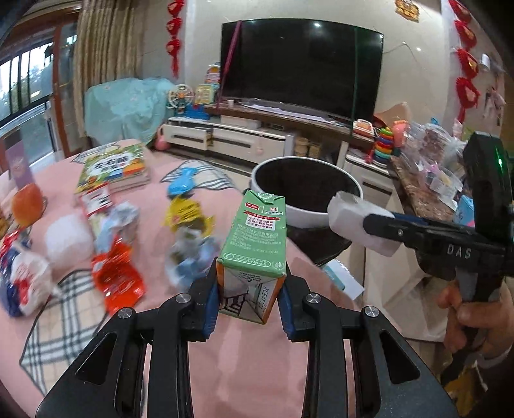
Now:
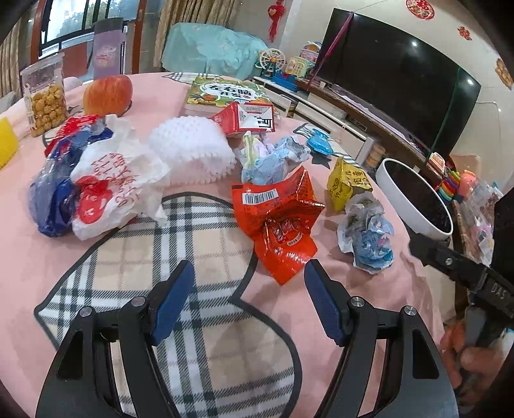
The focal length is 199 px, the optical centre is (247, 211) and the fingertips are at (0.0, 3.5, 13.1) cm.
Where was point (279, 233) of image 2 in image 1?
[116, 286]
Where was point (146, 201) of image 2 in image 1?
[44, 286]
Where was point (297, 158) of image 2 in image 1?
[123, 222]
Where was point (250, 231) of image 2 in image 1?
[101, 289]
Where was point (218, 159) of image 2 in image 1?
[82, 242]
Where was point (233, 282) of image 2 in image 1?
[96, 324]
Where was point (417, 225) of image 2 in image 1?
[297, 221]
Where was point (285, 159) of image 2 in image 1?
[111, 228]
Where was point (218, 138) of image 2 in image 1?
[75, 228]
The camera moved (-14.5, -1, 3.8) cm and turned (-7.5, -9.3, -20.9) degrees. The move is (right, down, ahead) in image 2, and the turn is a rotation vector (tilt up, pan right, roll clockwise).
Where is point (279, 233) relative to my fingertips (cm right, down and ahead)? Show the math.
In image 1: (116, 286)
Lens distortion: too large to triangulate
Depth by eye ≈ 14.1 cm
Right of the camera = (x − centre x) × depth / focal length = (279 − 247) × 14.1 / 199 = 2.3 cm
Down from the camera = (y − centre y) × depth / focal length = (233 − 211) × 14.1 / 199 = 1.6 cm
From the fingertips = (right, down, depth) − fingertips = (2.3, 1.6, 14.1) − (0.0, 3.5, 13.1) = (2.3, -1.9, 1.0) cm
Between the fingers? maybe
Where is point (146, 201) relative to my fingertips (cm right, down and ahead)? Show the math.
In image 1: (44, 286)
Lens distortion: too large to triangulate
Depth by eye ≈ 11.7 cm
Right of the camera ≈ -6.5 cm
Down from the camera ≈ -0.7 cm
From the fingertips = (right, down, depth) − fingertips = (-6.5, -0.7, 11.7) − (0.0, 3.5, 13.1) = (-6.5, -4.2, -1.4) cm
Between the fingers? no
